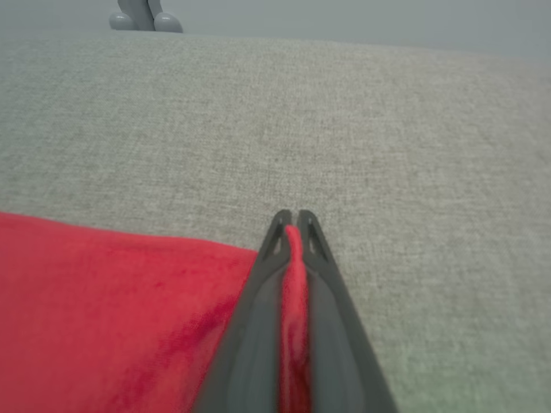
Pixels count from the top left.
- Identify the one closer to the camera: point (x=461, y=307) or point (x=509, y=84).
- Point (x=461, y=307) is nearer the lens.
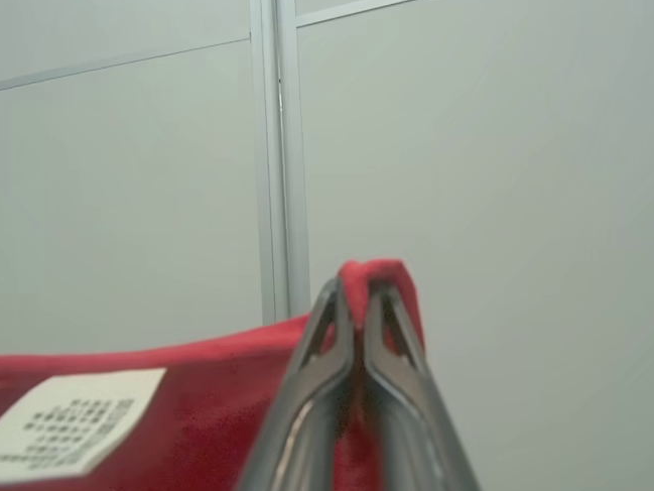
- Identify the one closer to the camera: point (x=40, y=133) or point (x=494, y=311).
- Point (x=494, y=311) is nearer the lens.
